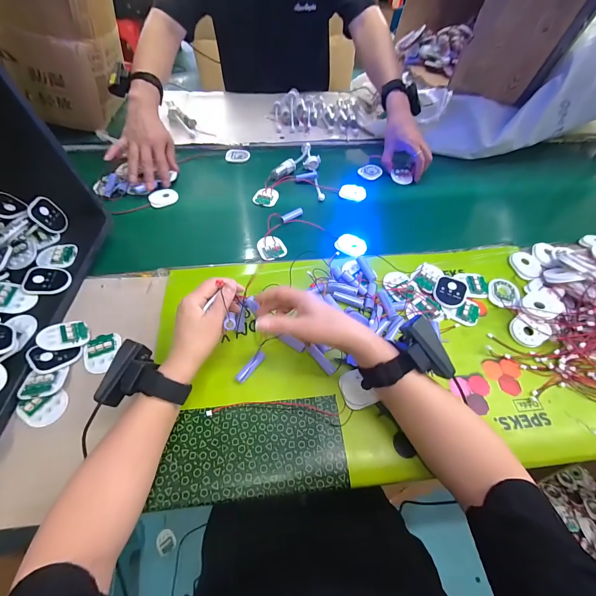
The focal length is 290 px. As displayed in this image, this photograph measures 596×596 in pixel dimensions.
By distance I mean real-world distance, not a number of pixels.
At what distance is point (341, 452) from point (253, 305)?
219mm

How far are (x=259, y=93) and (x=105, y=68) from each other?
0.472 m

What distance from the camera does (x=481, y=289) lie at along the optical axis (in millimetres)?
484

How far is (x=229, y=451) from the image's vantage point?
1.152 ft

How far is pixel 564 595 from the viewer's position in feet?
0.642

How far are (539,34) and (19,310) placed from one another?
1134 millimetres

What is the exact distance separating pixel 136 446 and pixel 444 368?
33.0 centimetres

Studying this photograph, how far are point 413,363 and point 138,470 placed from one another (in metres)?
0.308

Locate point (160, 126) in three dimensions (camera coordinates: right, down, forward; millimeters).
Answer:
(-315, -392, 668)

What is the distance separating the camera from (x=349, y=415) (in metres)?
0.378

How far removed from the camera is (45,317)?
43.4 cm

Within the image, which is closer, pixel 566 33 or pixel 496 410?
pixel 496 410

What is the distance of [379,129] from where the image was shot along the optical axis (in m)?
0.806

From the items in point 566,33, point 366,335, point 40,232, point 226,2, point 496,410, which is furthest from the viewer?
point 226,2

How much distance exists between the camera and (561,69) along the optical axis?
2.242 feet

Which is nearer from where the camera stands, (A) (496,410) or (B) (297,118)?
(A) (496,410)

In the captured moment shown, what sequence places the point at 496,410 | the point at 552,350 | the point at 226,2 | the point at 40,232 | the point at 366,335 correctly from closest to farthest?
the point at 366,335 < the point at 496,410 < the point at 552,350 < the point at 40,232 < the point at 226,2

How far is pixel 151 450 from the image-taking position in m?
0.313

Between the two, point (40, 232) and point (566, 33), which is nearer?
point (40, 232)

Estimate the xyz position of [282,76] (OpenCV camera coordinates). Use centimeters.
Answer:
(-5.2, -73.2, 96.4)

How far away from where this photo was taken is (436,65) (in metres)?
0.786

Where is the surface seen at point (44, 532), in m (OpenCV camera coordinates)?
(-0.228, 0.211, 0.262)

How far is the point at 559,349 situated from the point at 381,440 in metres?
0.294
